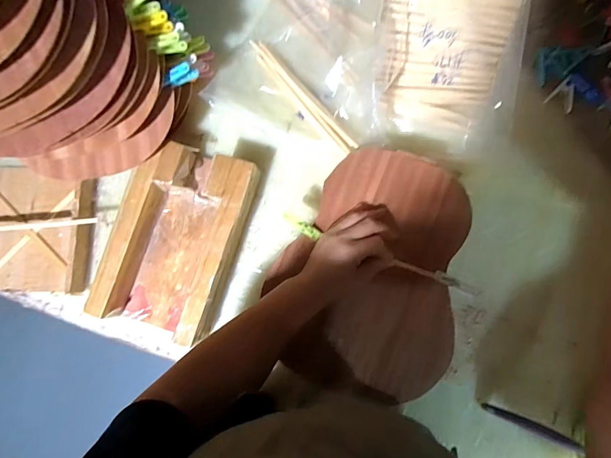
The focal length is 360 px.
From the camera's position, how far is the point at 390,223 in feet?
1.583

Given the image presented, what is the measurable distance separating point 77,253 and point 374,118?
493mm

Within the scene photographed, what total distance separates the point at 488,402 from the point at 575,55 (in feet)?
1.681

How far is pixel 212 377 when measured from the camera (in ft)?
1.215

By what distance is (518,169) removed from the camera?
531 millimetres

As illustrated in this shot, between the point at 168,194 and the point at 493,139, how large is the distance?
49.4 cm

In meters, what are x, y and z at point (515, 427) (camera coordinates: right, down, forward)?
(0.287, 0.271, 0.500)

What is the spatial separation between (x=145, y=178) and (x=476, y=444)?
1.955ft

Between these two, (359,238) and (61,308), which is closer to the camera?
(359,238)

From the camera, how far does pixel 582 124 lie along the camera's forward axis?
1.755ft

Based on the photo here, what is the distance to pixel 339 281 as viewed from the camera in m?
0.433

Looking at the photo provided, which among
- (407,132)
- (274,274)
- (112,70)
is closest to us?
(112,70)

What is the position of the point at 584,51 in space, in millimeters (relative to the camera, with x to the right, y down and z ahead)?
(401, -256, 527)

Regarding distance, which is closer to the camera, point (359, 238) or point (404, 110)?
point (359, 238)

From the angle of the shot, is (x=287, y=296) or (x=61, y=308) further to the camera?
(x=61, y=308)

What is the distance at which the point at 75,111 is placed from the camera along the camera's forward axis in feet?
1.347

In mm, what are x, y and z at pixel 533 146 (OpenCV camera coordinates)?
(340, -123, 546)

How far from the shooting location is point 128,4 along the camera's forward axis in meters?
0.414

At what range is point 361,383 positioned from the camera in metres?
0.467

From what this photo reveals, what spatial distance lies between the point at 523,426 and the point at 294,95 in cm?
57.9

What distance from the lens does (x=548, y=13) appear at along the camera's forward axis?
54.5 centimetres

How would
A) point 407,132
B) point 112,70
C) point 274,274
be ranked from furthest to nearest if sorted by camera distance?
point 407,132 → point 274,274 → point 112,70

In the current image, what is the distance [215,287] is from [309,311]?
16.2 centimetres
